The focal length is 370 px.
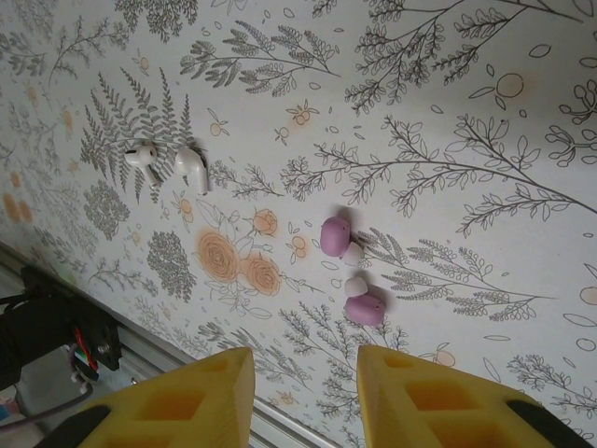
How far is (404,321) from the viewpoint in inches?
7.65

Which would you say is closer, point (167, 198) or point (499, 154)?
point (499, 154)

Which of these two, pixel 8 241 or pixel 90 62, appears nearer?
pixel 90 62

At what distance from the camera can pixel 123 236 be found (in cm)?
32.6

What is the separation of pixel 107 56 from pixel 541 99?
274 mm

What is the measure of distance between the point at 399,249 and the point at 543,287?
0.206 feet

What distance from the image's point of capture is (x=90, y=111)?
0.29 m

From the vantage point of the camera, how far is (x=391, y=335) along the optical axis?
202mm

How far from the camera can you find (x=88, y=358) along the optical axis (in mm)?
422

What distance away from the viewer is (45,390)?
618mm

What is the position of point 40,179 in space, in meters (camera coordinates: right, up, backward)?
(-0.278, 0.047, -0.384)

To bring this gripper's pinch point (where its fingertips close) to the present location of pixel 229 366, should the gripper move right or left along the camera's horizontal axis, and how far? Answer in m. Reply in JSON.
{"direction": "left", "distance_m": 0.017}

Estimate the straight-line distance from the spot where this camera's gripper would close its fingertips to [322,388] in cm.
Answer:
17.0

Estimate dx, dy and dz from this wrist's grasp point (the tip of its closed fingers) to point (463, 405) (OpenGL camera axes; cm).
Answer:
(2.9, 0.2, 2.7)

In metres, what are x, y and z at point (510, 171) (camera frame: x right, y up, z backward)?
(0.085, 0.021, -0.146)

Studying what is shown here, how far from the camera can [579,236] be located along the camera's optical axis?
140 millimetres

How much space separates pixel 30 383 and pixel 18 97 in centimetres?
55.2

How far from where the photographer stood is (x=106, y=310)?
1.288 ft

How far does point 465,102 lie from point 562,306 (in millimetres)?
94

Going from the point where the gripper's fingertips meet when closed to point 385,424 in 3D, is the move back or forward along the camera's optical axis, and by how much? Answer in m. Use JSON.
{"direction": "back", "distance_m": 0.027}

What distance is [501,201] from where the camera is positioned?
5.96 inches

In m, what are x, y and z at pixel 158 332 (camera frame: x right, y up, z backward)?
(-0.136, -0.104, -0.345)

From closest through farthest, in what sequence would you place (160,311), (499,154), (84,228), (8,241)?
(499,154) < (160,311) < (84,228) < (8,241)

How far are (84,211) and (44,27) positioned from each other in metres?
0.16

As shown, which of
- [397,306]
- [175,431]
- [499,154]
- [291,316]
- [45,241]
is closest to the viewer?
[175,431]

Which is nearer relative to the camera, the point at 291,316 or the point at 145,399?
the point at 145,399

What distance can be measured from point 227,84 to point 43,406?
73.5 centimetres
